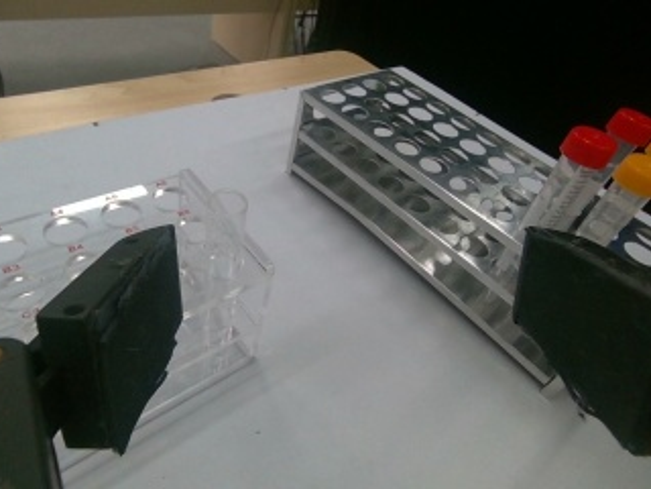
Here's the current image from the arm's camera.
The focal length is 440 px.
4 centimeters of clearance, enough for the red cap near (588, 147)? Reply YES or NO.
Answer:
YES
